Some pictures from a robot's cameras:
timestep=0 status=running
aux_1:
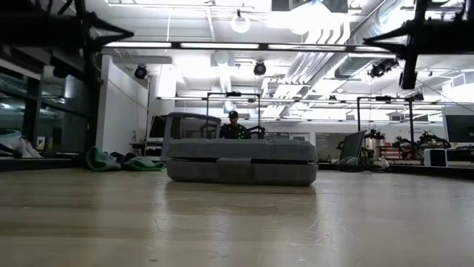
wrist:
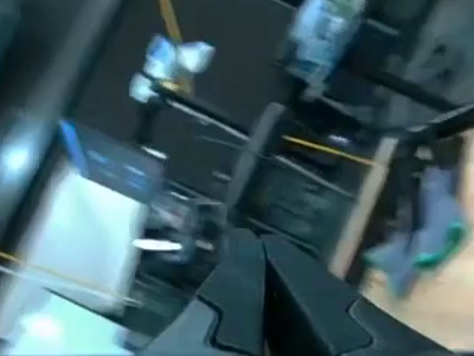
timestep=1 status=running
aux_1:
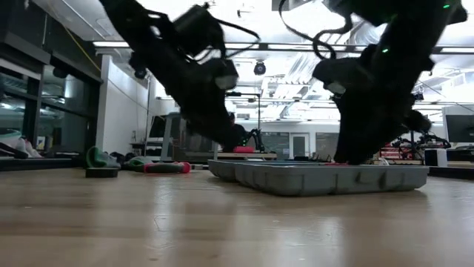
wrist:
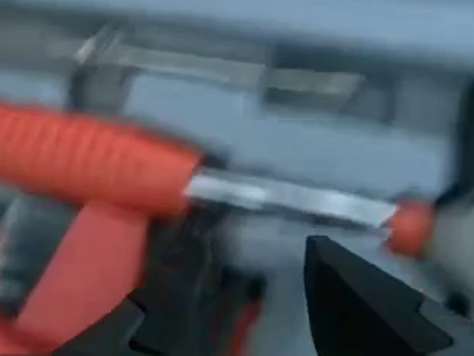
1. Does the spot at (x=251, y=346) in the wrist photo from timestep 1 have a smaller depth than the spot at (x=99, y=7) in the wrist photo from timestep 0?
yes
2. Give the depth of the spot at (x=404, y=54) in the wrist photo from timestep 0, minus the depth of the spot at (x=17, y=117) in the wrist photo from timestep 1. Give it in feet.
10.7 feet
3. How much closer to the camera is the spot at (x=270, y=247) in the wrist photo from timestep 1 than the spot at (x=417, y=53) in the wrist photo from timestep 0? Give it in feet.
10.7 feet
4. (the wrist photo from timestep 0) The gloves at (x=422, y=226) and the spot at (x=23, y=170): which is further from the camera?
the spot at (x=23, y=170)
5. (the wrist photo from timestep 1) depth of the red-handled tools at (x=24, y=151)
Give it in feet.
roughly 0.4 feet
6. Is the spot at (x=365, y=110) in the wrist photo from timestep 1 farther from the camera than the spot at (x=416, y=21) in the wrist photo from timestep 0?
no
